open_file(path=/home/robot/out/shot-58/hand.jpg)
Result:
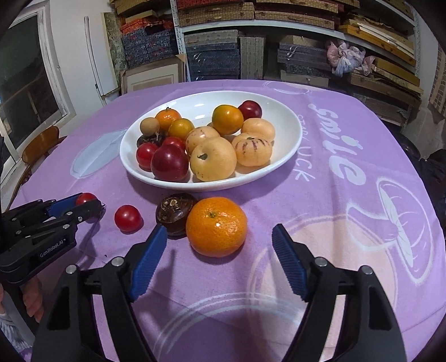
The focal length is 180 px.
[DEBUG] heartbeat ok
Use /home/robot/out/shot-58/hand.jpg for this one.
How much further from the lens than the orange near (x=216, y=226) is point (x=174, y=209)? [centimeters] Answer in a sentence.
The depth of point (x=174, y=209) exceeds that of the orange near (x=216, y=226) by 3.0 cm.

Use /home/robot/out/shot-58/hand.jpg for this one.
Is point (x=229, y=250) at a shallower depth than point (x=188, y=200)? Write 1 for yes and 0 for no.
1

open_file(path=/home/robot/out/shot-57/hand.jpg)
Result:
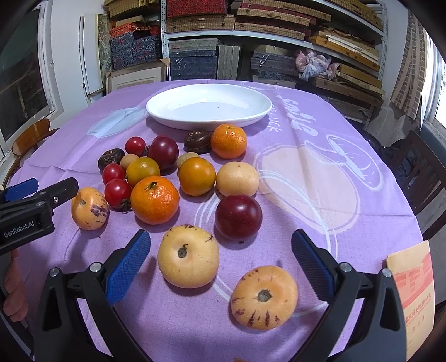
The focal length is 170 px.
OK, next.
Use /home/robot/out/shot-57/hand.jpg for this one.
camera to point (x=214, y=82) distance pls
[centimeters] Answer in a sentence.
The range from the camera to point (x=214, y=82) is 57.4 cm.

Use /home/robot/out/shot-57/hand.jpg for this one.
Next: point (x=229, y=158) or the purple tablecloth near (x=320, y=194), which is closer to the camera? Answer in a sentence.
Out of point (x=229, y=158) and the purple tablecloth near (x=320, y=194), closest to the camera is the purple tablecloth near (x=320, y=194).

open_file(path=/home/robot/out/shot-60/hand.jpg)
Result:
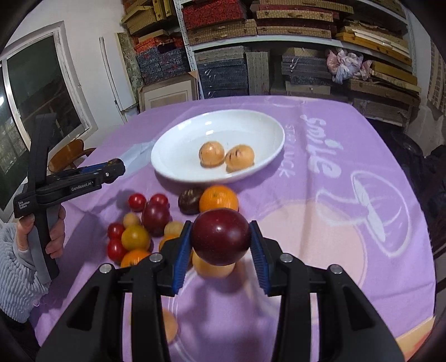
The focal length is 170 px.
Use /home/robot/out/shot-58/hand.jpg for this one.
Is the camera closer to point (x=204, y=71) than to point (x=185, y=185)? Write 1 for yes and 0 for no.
0

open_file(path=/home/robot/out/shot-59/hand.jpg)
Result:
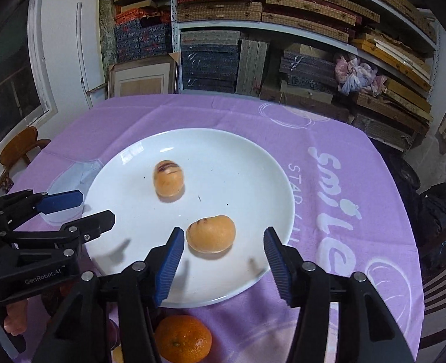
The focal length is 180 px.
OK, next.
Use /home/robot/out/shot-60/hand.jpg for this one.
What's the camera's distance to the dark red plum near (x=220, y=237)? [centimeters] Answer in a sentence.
The camera is separated from the dark red plum near (x=220, y=237) by 9.7 cm.

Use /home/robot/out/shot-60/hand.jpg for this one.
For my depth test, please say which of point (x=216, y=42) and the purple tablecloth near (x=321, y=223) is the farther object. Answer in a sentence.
From the camera's viewpoint, the farther of point (x=216, y=42) and the purple tablecloth near (x=321, y=223) is point (x=216, y=42).

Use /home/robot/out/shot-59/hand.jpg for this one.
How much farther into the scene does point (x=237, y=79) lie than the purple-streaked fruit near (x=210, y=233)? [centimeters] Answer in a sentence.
The camera's distance to point (x=237, y=79) is greater than its distance to the purple-streaked fruit near (x=210, y=233) by 91.0 cm.

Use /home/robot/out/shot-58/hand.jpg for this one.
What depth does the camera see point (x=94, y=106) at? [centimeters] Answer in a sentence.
The range from the camera to point (x=94, y=106) is 105.1 cm.

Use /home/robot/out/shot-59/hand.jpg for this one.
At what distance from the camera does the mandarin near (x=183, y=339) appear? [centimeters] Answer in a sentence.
Looking through the camera, the mandarin near (x=183, y=339) is about 9.2 cm away.

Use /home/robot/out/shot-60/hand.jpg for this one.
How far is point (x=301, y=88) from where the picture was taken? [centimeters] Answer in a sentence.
Point (x=301, y=88) lies at roughly 100.0 cm from the camera.

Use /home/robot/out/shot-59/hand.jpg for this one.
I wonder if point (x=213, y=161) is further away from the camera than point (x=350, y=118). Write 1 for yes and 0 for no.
0

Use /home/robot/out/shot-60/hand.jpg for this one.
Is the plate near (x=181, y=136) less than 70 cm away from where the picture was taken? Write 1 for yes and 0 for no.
1

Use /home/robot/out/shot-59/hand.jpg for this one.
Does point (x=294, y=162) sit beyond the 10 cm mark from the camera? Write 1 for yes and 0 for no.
1

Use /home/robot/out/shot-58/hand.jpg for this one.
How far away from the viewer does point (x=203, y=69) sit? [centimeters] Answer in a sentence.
The distance between the lens and point (x=203, y=69) is 110.4 cm.

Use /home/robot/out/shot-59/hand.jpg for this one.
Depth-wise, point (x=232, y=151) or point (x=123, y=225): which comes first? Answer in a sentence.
Of point (x=232, y=151) and point (x=123, y=225), the one in front from the camera's view is point (x=123, y=225).

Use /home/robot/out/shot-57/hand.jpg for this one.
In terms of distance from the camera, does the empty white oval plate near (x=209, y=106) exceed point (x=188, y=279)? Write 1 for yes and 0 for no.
1

